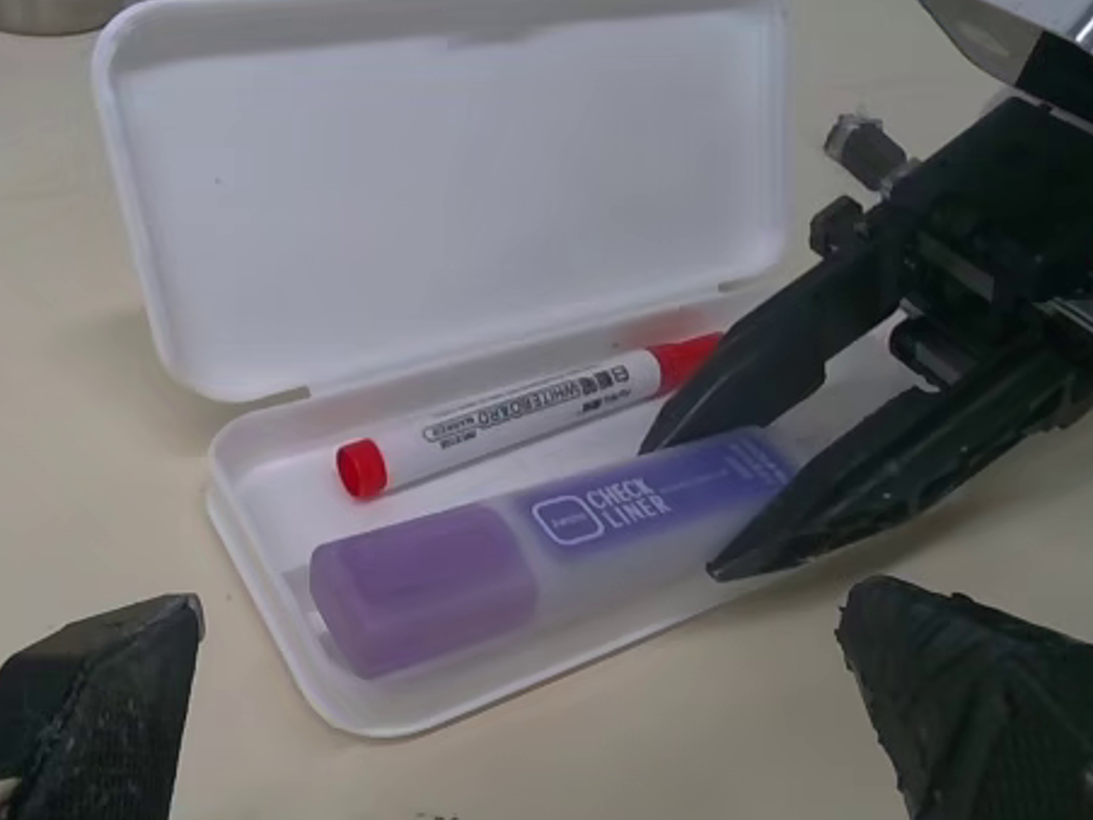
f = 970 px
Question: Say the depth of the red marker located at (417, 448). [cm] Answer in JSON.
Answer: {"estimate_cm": 24.1}

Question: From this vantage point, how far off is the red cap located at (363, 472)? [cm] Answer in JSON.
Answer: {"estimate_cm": 22.8}

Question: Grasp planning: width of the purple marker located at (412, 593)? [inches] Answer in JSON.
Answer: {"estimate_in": 1.1}

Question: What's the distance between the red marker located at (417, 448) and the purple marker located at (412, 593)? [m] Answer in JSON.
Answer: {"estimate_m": 0.066}

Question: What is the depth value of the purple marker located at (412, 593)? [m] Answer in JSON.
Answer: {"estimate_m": 0.183}

